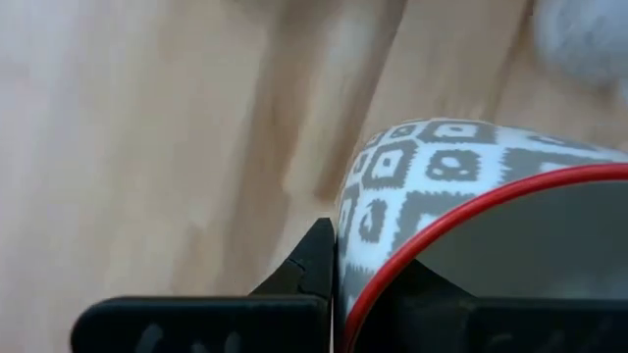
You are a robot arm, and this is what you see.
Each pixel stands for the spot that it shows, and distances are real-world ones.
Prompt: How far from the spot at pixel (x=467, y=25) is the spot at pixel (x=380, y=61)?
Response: Approx. 73 mm

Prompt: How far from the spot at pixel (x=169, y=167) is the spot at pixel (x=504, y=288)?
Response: Approx. 220 mm

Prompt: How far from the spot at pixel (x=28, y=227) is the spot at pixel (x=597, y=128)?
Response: Approx. 450 mm

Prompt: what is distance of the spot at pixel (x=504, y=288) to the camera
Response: Approx. 114 mm

